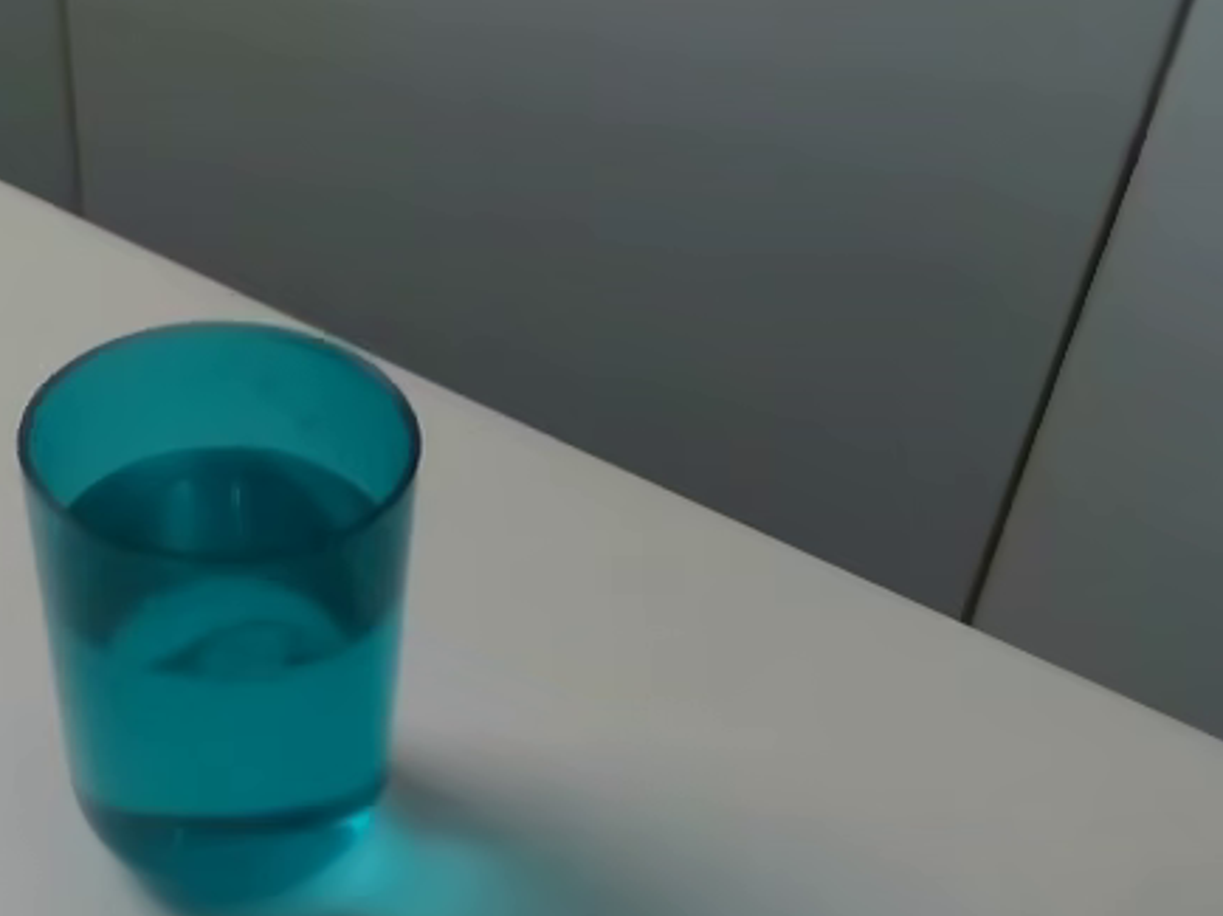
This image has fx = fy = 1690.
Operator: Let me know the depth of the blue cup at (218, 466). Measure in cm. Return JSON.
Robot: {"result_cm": 33.3}
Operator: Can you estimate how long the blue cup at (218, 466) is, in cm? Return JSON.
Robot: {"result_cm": 11.2}
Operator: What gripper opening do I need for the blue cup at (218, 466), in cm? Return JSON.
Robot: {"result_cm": 6.3}
